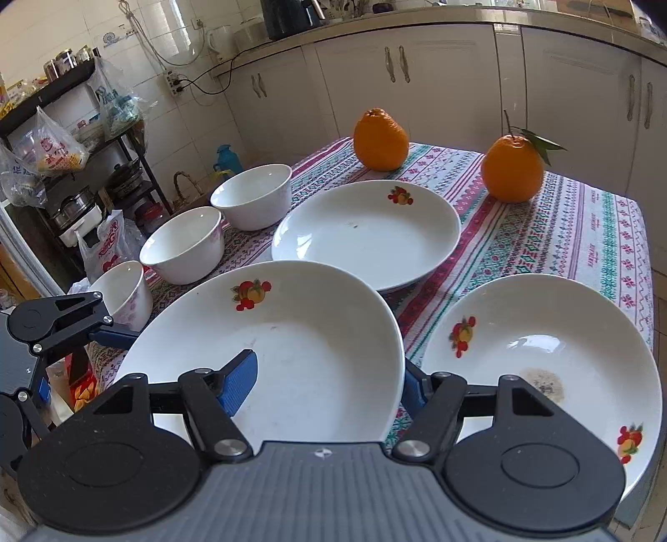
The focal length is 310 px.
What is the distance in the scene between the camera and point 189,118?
1521mm

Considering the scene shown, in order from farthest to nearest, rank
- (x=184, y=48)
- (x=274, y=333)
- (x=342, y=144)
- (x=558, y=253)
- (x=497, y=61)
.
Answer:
(x=184, y=48), (x=497, y=61), (x=342, y=144), (x=558, y=253), (x=274, y=333)

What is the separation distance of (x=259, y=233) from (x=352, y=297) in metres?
0.258

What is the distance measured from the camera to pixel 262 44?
3.912 feet

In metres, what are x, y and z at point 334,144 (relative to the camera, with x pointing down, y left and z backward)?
(-0.277, -0.024, -0.560)

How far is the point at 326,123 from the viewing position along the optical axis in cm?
130.9

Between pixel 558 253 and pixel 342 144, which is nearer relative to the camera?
pixel 558 253

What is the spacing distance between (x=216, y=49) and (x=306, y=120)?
0.783 meters

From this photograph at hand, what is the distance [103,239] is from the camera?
1.032m

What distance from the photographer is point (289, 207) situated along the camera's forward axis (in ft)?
1.278

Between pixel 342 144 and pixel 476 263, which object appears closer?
pixel 476 263

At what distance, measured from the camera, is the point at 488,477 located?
0.145ft

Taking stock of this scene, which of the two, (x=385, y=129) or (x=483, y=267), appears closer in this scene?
(x=483, y=267)

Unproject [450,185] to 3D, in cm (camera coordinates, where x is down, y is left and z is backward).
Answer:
(-13.0, -16.5, -36.3)

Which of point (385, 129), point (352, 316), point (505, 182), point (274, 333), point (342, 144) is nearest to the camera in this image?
point (352, 316)

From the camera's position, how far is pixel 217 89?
1.543 meters

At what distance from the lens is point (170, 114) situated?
143.7 cm

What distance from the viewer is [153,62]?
1212 millimetres

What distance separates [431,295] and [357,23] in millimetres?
1094

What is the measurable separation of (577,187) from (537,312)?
0.896 ft

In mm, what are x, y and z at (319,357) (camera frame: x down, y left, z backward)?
(38, 2, -162)

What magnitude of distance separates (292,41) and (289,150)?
2.189 ft

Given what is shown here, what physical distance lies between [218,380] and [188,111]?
191.1 centimetres
